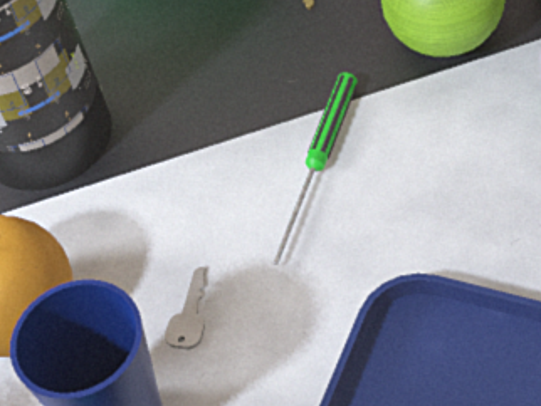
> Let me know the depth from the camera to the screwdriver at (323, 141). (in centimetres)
Approx. 84.3 cm.
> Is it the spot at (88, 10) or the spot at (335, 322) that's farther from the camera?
The spot at (88, 10).
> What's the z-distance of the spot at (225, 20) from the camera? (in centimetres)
Approx. 93.5 cm.
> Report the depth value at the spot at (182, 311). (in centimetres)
Approx. 80.0 cm.
